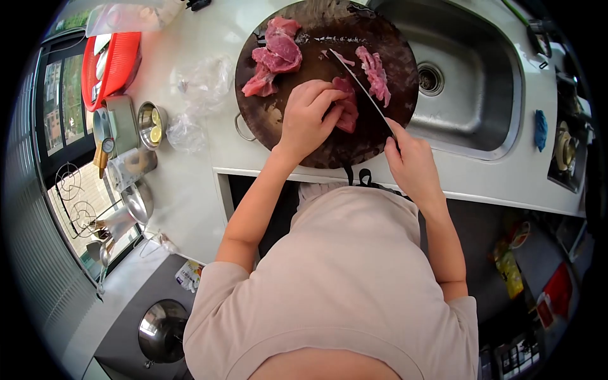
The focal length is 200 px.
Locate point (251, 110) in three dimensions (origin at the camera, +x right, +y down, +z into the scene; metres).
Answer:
(-0.102, -0.152, 0.345)

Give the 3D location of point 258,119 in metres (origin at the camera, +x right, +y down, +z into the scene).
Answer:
(-0.089, -0.134, 0.352)

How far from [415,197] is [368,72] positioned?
8.20 inches

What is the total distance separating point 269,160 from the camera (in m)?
0.319

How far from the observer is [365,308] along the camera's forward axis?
148mm

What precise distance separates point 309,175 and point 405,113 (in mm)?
248

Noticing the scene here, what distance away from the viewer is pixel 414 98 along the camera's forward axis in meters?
0.272

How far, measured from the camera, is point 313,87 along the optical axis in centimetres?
24.4

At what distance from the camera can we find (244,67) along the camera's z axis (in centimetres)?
30.6

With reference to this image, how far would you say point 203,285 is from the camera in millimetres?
235

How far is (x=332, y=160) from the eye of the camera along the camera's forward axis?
362mm

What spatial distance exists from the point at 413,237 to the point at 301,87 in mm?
315

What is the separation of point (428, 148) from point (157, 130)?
2.198 feet

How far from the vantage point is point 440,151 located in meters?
0.338

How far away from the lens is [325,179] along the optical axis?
0.427 metres

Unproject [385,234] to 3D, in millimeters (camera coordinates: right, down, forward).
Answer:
(104, 58, 231)

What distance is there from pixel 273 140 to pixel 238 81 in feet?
0.468
